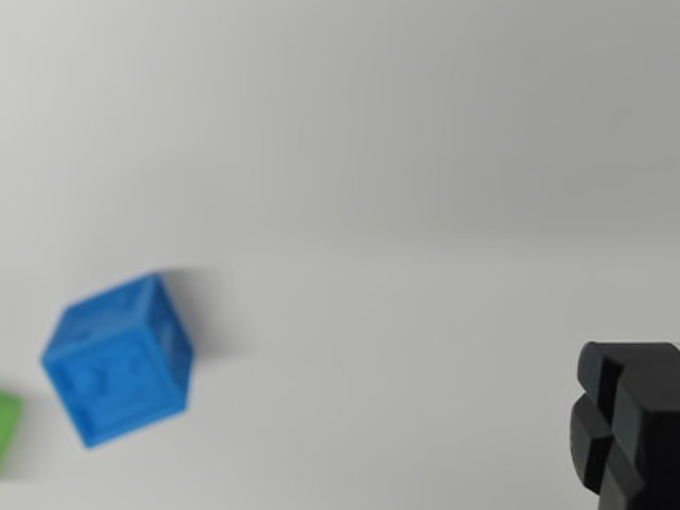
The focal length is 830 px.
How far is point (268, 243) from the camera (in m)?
0.438
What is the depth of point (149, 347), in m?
0.395
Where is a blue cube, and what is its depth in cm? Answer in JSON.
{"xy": [119, 355], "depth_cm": 39.6}
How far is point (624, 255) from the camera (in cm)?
44.3
